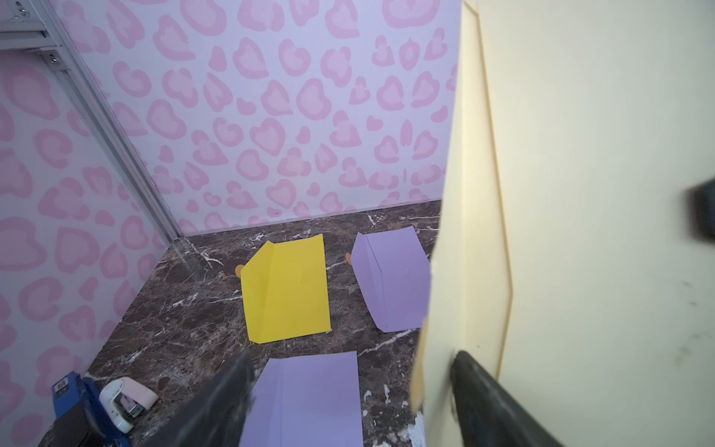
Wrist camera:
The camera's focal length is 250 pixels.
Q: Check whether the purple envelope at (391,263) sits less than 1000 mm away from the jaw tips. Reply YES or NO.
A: YES
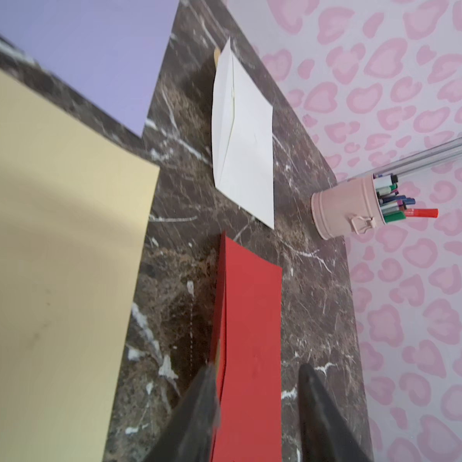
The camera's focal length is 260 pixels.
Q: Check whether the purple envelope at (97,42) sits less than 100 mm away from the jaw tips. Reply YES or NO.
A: NO
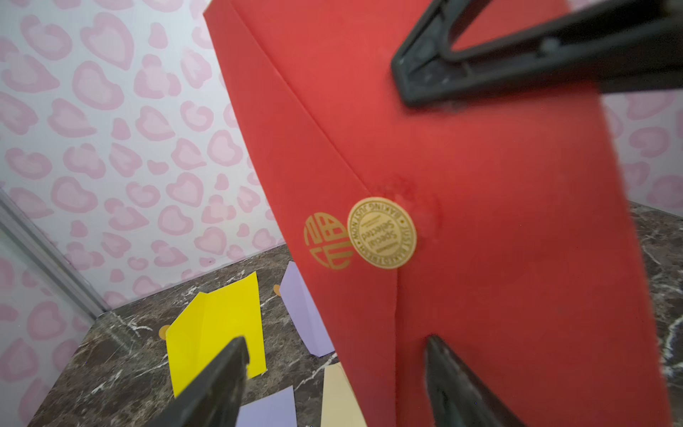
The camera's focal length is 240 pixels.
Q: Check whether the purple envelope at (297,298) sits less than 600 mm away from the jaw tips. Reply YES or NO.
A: YES
